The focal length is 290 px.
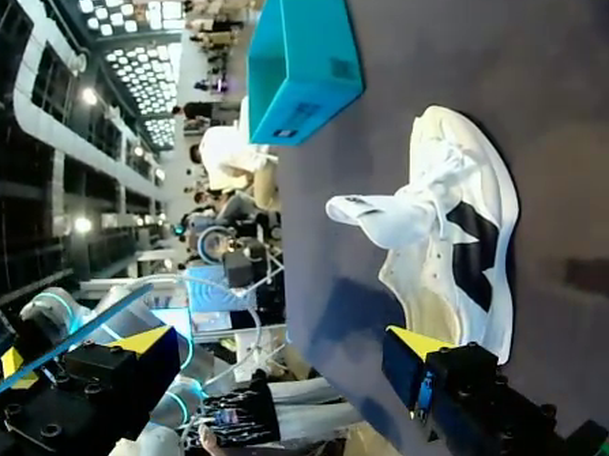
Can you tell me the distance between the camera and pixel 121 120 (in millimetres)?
6469

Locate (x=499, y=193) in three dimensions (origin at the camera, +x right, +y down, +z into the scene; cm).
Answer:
(18.1, -3.1, 22.0)

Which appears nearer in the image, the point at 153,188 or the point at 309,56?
the point at 309,56

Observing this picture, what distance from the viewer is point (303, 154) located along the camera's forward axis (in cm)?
76.8

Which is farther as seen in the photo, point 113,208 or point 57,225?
point 113,208

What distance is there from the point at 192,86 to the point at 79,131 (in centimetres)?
312.6

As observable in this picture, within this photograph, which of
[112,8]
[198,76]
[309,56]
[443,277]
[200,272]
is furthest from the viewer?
[198,76]

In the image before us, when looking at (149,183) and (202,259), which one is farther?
(149,183)

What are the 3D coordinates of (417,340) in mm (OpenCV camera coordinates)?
(42, 41, 93)

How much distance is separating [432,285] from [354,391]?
0.452 meters

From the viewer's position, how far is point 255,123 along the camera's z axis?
2.473ft

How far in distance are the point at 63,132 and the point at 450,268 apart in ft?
23.454

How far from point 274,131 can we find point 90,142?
7433mm

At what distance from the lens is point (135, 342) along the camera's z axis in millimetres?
81

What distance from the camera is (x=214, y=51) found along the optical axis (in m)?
5.848

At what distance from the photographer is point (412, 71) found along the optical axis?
340 millimetres

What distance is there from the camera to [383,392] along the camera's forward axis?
17.44 inches

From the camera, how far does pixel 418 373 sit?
8.1 cm

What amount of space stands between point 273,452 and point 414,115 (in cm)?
291.9

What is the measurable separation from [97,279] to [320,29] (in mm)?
7365

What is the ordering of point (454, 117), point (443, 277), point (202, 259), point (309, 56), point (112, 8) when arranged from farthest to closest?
point (112, 8)
point (202, 259)
point (309, 56)
point (454, 117)
point (443, 277)

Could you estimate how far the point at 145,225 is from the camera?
684.2 cm

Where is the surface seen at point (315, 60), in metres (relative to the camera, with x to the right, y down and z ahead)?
(0.023, -0.281, 0.425)
